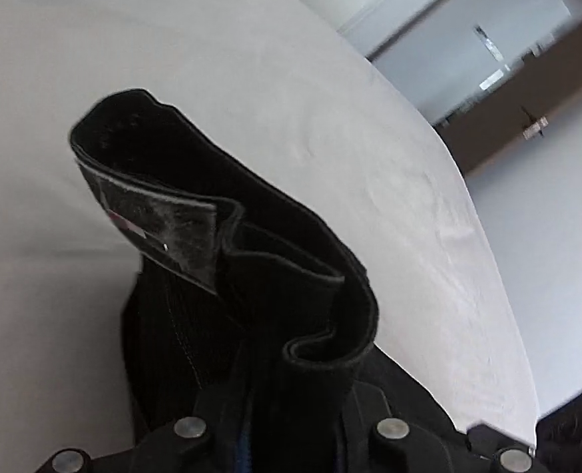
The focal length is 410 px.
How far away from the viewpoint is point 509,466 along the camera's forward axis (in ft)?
0.21

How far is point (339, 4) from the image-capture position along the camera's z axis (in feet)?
7.30

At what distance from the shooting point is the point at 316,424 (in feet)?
0.28

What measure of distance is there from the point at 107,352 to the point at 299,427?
0.20 meters

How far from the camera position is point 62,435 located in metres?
0.19

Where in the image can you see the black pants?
(224,250)

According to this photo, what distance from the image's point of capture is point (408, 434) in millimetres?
78

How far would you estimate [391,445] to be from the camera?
74mm

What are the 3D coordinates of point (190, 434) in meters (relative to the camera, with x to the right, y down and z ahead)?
(-0.021, 0.041, 0.077)

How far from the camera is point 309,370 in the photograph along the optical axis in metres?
0.08

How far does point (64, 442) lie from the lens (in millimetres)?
187

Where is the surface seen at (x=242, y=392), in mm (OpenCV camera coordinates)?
(-12, 38, 95)
